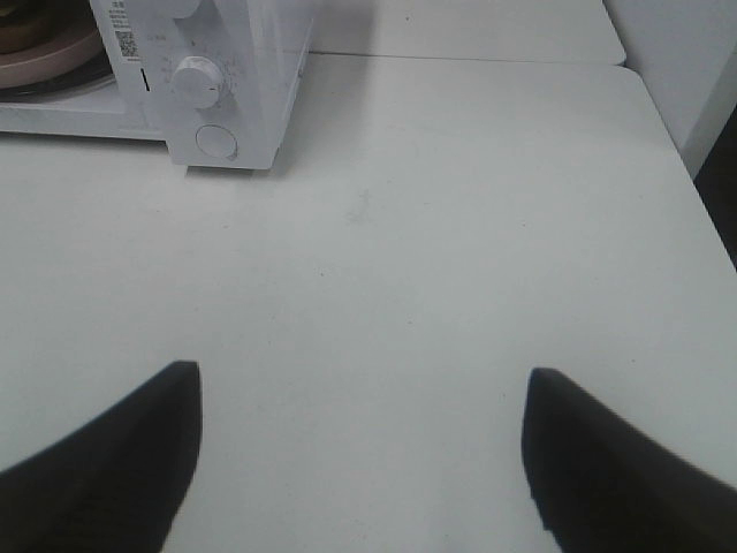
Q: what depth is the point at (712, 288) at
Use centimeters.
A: Around 46.1 centimeters.
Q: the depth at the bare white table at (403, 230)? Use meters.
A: Around 0.500 meters.
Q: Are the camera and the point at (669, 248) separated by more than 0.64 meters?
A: No.
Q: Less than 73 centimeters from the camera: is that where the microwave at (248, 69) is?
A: Yes.
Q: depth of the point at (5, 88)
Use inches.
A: Around 21.1 inches.
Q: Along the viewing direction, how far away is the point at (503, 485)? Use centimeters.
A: Around 35.5 centimeters.
